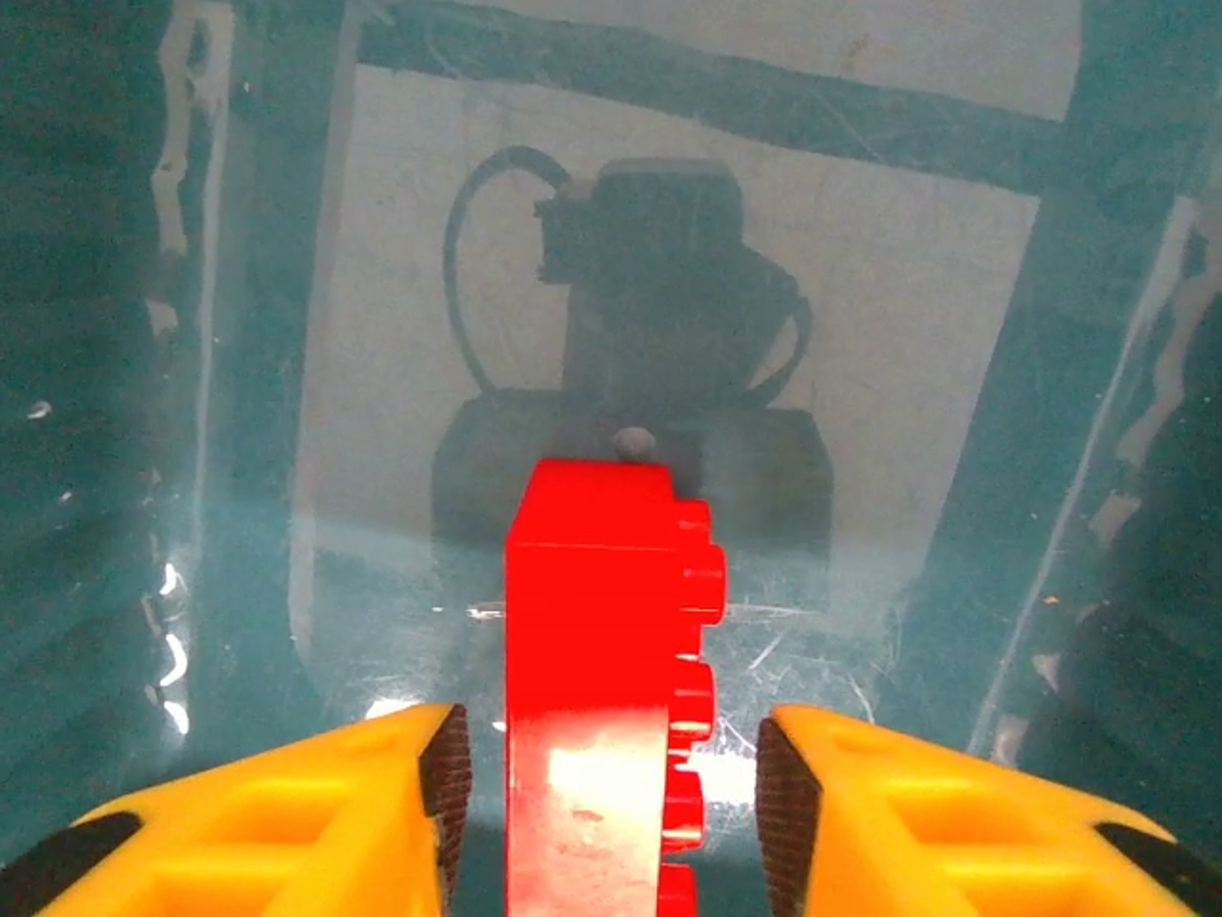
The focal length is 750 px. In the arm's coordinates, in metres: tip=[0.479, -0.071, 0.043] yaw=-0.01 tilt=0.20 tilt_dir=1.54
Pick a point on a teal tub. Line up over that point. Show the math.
Teal tub: pixel (230, 478)
Where the gripper would land: (611, 738)
Error right in the image ≈ -0.055 m
Error up in the image ≈ 0.027 m
Image right, in the arm's axes = (cos(yaw), sin(yaw)) = (cos(-0.01), sin(-0.01)) = (1.000, -0.010)
Image up, in the arm's axes = (-sin(yaw), cos(yaw)) = (0.010, 1.000)
Move = error right * image right + error up * image up = -0.055 * (1.000, -0.010) + 0.027 * (0.010, 1.000) = (-0.055, 0.028) m
Target = tip + move = (0.479, -0.071) + (-0.055, 0.028) = (0.424, -0.043) m
Length of the move = sqrt((-0.055)^2 + 0.028^2) = 0.062 m
Already lined up (within 0.02 m)? 0.062 >= 0.02, so no
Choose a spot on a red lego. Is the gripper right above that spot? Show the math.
Red lego: pixel (602, 612)
Where the gripper would land: (611, 738)
Error right in the image ≈ 0.000 m
Error up in the image ≈ 0.021 m
Image right, in the arm's axes = (cos(yaw), sin(yaw)) = (cos(-0.01), sin(-0.01)) = (1.000, -0.010)
Image up, in the arm's axes = (-sin(yaw), cos(yaw)) = (0.010, 1.000)
Move = error right * image right + error up * image up = 0.000 * (1.000, -0.010) + 0.021 * (0.010, 1.000) = (0.000, 0.021) m
Target = tip + move = (0.479, -0.071) + (0.000, 0.021) = (0.479, -0.050) m
Length of the move = sqrt(0.000^2 + 0.021^2) = 0.021 m
Lined up (within 0.02 m)? 0.021 >= 0.02, so no
